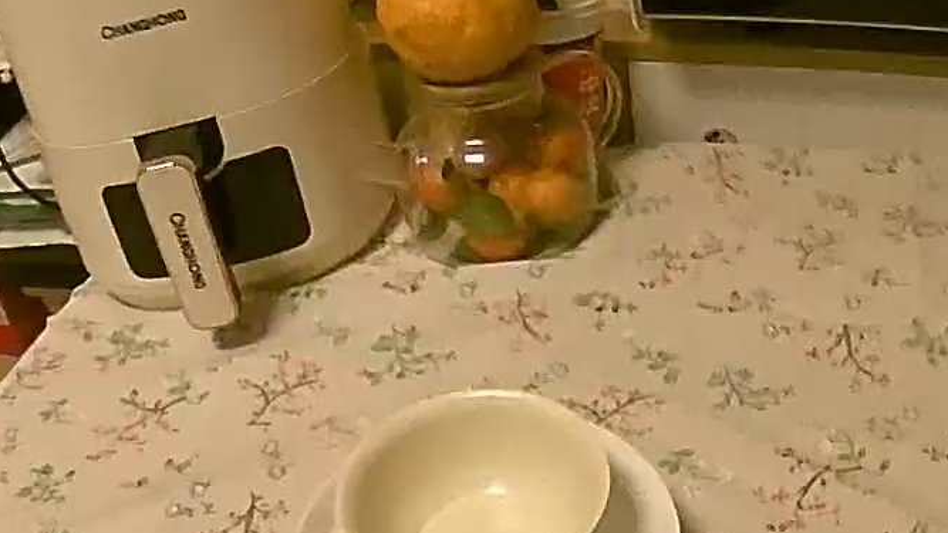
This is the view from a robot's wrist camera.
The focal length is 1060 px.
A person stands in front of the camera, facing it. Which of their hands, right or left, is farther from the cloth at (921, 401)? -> right
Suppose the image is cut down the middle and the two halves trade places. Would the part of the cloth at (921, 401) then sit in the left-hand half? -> yes
